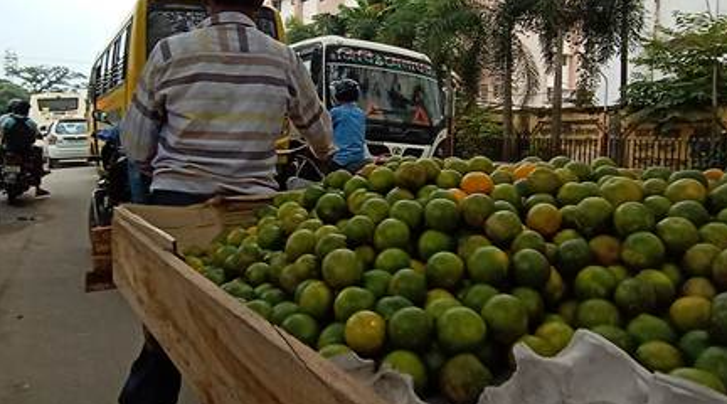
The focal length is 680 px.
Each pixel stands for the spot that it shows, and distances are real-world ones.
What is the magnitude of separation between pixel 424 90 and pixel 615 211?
33.2 ft

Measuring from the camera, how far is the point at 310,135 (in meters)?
2.99

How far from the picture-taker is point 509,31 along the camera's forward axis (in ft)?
56.3

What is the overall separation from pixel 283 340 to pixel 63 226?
30.8 ft

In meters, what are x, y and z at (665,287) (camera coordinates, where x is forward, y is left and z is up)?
(1.48, -0.66, -0.19)

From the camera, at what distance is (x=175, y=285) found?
1.61 meters

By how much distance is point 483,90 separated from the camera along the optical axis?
962 inches

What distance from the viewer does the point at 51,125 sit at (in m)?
24.0

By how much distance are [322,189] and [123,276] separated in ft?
2.46

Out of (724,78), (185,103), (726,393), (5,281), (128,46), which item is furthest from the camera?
(724,78)

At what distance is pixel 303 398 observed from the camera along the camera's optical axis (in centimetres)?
99

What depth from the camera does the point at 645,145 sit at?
53.1 feet

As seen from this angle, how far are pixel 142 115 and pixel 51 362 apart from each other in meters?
2.19

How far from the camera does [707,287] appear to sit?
1.46 m

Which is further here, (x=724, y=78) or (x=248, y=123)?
(x=724, y=78)

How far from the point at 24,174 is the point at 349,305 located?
37.3ft

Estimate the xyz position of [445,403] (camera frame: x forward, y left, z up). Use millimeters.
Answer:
(1380, -167, -411)

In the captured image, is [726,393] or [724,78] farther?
[724,78]

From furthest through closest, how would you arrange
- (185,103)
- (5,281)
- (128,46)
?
1. (128,46)
2. (5,281)
3. (185,103)

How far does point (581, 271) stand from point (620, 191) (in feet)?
1.10

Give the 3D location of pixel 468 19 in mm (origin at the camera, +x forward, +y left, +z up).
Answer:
(17657, -2753, 4771)

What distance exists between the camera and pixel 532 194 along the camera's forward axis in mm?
1977

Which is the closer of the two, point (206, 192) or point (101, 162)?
point (206, 192)
